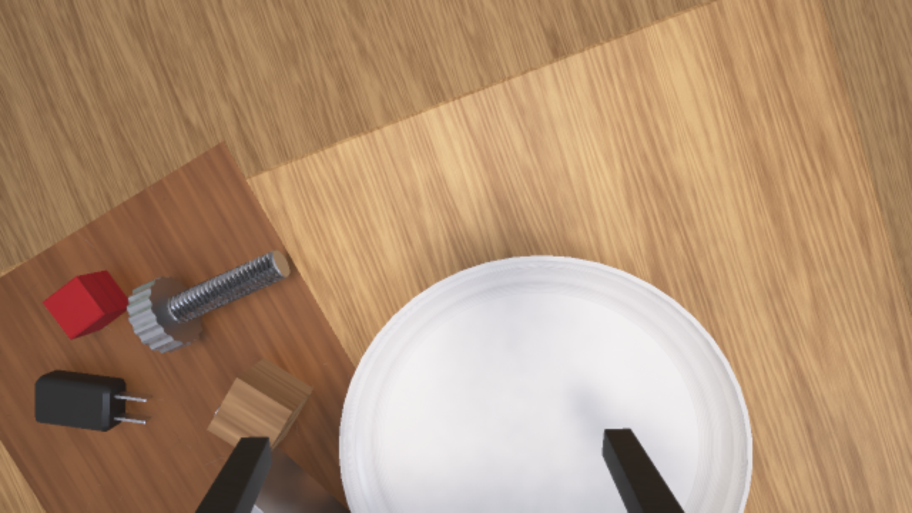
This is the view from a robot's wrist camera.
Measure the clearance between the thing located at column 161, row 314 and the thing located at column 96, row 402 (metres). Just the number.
0.037
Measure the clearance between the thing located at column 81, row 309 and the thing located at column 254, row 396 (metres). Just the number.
0.078
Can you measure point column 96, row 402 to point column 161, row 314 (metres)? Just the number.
0.074
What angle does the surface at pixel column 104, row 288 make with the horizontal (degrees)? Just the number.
90
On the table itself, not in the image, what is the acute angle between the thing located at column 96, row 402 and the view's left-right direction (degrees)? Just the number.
6
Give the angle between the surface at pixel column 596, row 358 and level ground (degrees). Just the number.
0
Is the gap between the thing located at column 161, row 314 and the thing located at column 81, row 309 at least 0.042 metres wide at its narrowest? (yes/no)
No.
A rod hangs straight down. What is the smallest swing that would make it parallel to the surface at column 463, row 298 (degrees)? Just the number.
69
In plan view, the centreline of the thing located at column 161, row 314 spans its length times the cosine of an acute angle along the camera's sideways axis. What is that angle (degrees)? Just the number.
24
